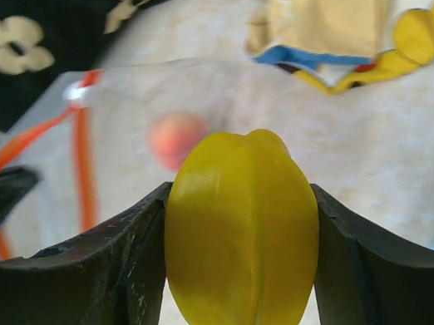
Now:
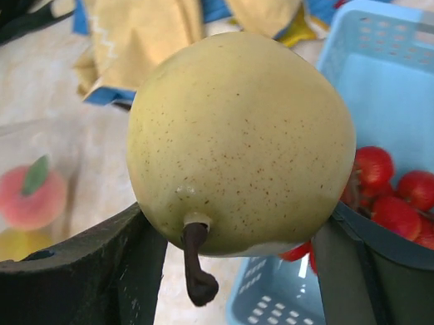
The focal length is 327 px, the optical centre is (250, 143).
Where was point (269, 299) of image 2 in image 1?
out of view
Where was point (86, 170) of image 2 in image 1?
[239, 127]
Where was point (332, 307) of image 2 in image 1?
on the gripper
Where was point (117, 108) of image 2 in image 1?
[278, 69]
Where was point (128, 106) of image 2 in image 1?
[292, 69]
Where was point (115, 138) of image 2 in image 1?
[272, 99]
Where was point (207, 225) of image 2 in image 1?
moved
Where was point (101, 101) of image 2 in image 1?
[270, 60]
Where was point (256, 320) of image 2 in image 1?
out of view
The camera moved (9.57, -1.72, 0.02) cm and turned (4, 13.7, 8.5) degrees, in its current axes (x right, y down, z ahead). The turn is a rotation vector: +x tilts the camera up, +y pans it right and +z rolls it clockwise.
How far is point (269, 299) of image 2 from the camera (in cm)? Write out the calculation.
In image 1: out of view, so can't triangulate
Estimated depth ≈ 31.3 cm
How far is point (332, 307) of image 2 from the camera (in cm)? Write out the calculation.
In image 1: it moves with the camera, so can't triangulate
Estimated depth ≈ 10.7 cm
